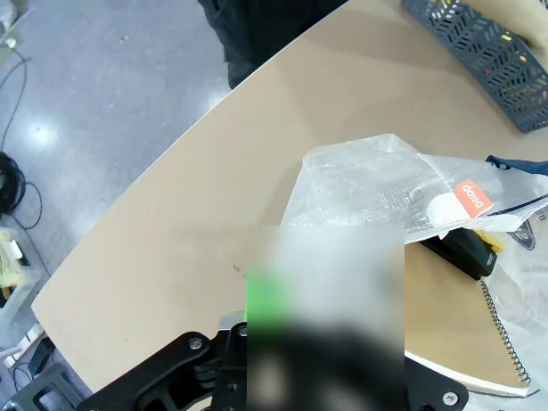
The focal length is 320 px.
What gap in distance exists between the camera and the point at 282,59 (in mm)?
382

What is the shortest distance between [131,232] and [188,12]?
1.46 metres

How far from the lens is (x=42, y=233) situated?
1.40 metres

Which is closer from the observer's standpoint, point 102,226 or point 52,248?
point 102,226

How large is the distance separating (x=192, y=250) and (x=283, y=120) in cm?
19.2

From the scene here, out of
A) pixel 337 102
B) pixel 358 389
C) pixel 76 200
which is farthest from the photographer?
pixel 76 200

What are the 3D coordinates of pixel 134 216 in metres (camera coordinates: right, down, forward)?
(-0.180, 0.013, 0.388)

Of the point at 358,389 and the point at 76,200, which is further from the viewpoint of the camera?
the point at 76,200

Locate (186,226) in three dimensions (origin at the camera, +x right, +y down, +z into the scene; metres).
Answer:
(-0.107, 0.025, 0.383)

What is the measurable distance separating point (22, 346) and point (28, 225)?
77.0 cm

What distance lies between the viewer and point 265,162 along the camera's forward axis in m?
0.38

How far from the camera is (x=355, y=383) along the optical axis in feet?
0.23

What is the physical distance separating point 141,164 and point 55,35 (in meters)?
1.16

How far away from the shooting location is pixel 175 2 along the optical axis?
1412mm

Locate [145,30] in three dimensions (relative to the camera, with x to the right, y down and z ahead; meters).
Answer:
(-0.667, -0.906, 1.411)

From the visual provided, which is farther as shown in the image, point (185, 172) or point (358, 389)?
point (185, 172)

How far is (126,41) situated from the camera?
4.641 ft

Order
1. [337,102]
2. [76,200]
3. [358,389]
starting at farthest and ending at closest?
1. [76,200]
2. [337,102]
3. [358,389]

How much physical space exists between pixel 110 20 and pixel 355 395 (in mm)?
1987

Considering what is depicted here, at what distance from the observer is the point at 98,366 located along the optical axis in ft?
1.26

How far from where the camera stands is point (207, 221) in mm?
382

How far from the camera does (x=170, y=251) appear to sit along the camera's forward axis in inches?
15.10

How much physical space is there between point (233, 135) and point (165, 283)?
0.669 ft
